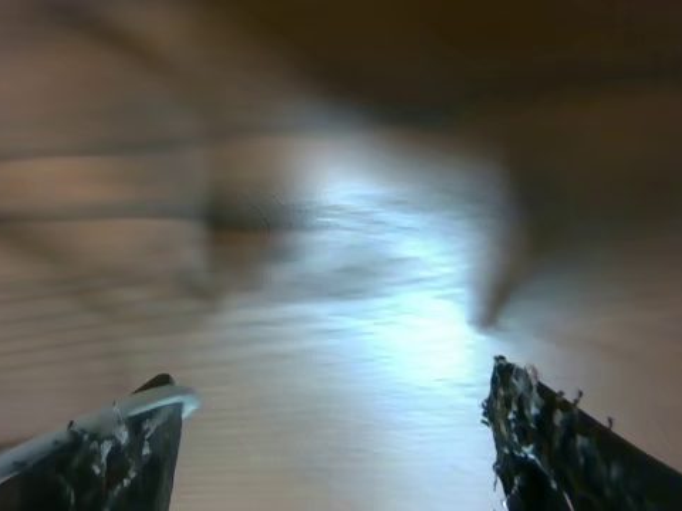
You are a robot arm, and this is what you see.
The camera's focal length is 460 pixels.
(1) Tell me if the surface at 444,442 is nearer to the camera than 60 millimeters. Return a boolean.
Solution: false
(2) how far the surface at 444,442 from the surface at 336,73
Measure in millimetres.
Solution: 103
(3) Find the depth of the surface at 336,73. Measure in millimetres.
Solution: 82
